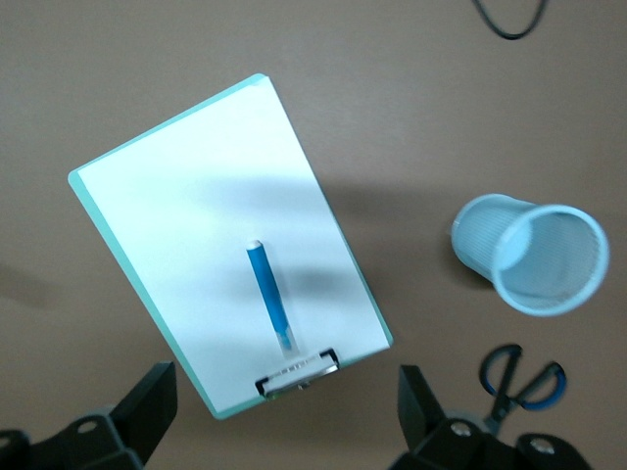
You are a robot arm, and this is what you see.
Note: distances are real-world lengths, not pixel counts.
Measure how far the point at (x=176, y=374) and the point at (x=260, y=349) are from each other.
10.0 cm
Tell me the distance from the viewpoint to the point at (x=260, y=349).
I'd say 41.2 cm.
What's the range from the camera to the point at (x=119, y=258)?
Around 39.2 cm.
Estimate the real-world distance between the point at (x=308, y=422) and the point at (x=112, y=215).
I get 31.1 cm.
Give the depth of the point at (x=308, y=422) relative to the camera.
It's about 43.3 cm away.
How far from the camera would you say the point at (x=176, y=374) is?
42.0 cm or so.
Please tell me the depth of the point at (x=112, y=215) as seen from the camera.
About 38.2 cm.
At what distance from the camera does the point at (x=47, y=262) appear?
Around 39.4 cm.
